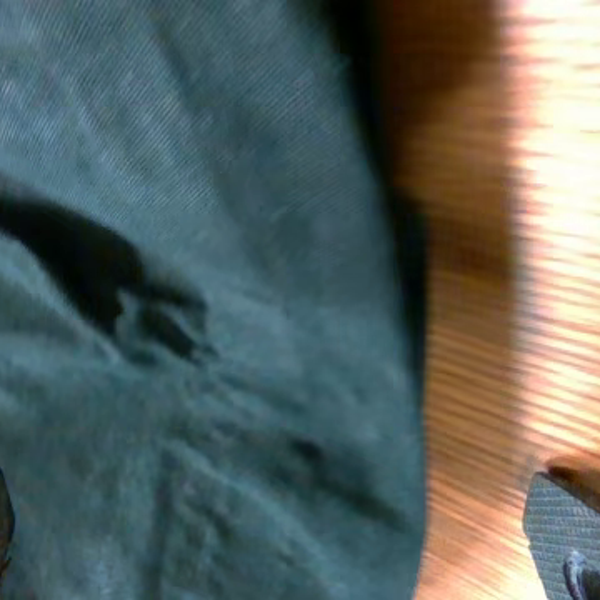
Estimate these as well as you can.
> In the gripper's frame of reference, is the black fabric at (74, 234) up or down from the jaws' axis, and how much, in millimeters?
32 mm up
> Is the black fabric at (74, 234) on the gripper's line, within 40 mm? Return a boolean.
false
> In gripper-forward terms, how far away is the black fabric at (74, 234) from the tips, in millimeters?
49 mm
